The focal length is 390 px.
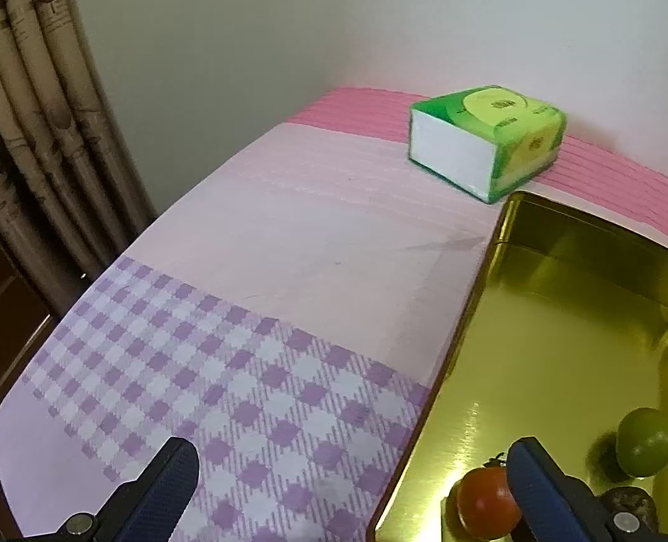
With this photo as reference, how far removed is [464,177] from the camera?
0.311 metres

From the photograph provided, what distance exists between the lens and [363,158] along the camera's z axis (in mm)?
368

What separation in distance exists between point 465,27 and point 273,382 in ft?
1.477

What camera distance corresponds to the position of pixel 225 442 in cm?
18.4

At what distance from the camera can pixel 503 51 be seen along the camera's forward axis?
0.385 metres

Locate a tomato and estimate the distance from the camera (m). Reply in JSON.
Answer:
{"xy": [485, 502], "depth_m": 0.128}

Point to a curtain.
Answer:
(27,93)

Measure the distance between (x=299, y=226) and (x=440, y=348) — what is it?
14.7 centimetres

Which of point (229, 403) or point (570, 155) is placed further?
point (570, 155)

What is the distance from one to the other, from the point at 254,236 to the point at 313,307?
0.090 meters

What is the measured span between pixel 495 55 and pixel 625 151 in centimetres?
19.9

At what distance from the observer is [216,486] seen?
166 millimetres

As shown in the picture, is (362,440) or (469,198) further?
(469,198)

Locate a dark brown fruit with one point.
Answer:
(633, 508)

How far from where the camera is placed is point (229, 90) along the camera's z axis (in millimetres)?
638

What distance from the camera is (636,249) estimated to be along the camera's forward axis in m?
0.206

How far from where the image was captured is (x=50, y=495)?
16.2 centimetres

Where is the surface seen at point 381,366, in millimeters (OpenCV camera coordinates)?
(26, 52, 206)

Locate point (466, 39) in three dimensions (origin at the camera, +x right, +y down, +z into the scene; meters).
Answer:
(0.155, -0.294, 0.400)

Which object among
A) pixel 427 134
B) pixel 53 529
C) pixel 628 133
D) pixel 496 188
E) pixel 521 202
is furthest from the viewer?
pixel 628 133
